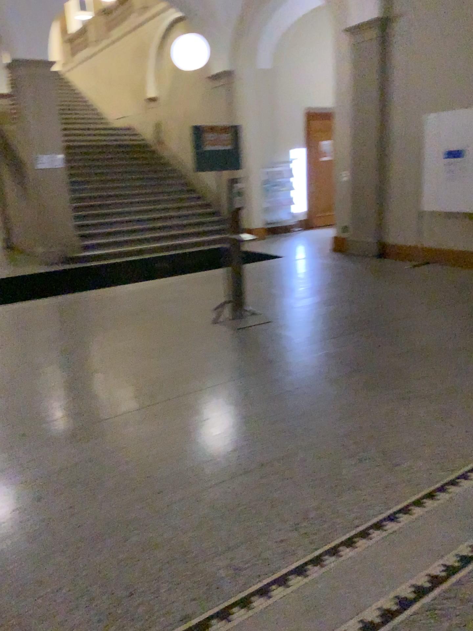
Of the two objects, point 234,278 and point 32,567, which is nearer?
point 32,567

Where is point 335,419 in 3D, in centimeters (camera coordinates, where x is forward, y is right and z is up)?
(301, 57, -63)

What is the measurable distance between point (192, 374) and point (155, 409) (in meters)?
0.59

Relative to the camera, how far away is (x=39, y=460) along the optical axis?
2.74 metres

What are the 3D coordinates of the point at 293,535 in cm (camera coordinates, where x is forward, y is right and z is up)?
(206, 23, -89)

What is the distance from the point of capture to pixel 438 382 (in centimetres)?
343

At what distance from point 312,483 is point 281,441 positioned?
42cm

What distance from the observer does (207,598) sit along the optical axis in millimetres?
1770

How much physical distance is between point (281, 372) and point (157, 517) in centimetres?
171

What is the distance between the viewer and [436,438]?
8.91 ft

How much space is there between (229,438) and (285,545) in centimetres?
89

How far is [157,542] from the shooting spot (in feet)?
6.78

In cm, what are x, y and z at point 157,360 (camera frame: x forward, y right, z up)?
(414, -61, -41)

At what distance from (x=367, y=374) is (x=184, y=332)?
5.96 feet

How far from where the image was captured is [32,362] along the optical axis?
4.23 metres

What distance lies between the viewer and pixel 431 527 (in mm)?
2012

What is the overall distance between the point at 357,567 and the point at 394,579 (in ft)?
0.44

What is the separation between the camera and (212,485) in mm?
2424

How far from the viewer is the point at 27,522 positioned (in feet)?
7.38
